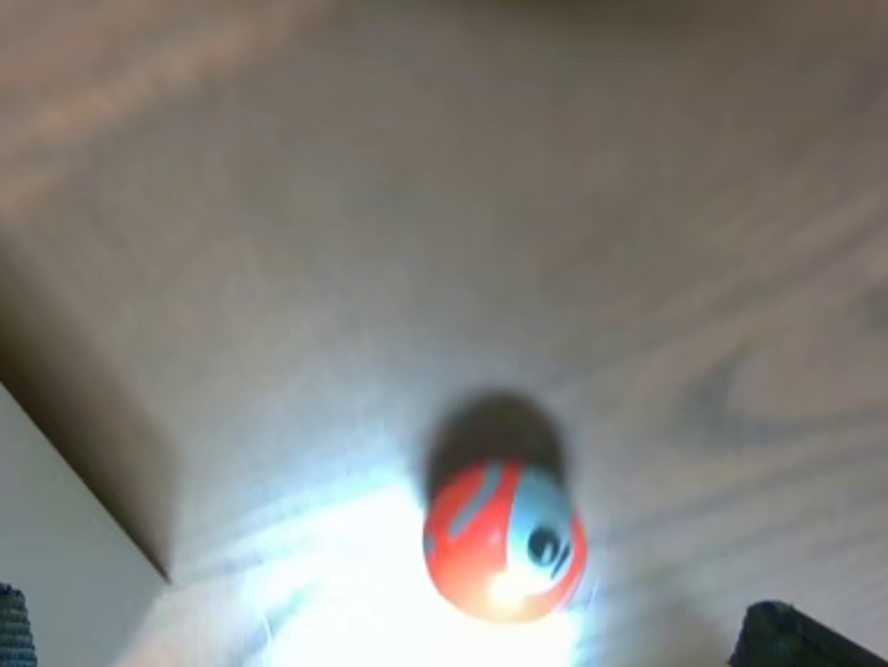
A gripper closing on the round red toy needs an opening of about 5.5 cm.
